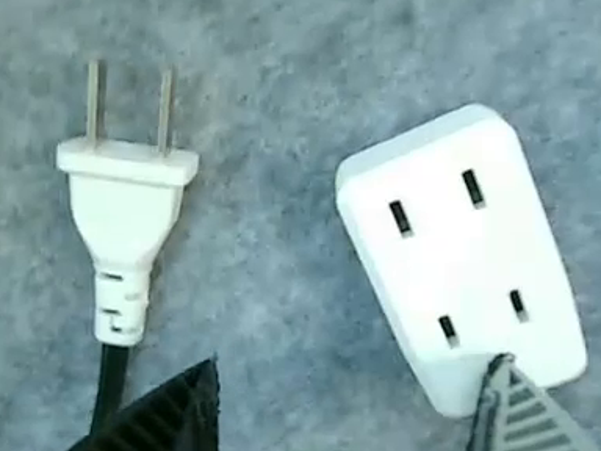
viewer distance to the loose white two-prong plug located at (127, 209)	122 mm.
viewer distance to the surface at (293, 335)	133 mm.
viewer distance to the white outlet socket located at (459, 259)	127 mm.
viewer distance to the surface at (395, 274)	128 mm.
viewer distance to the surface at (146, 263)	126 mm.
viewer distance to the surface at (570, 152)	125 mm.
